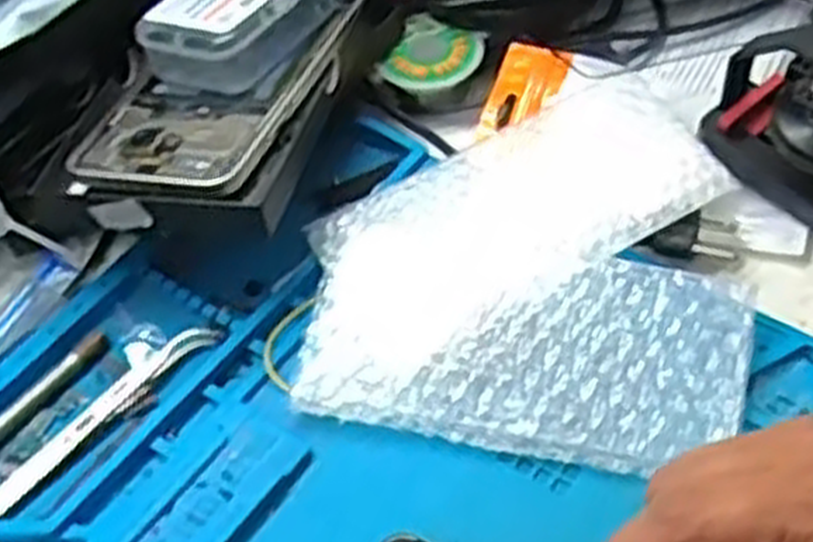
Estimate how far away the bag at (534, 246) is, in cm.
47.7
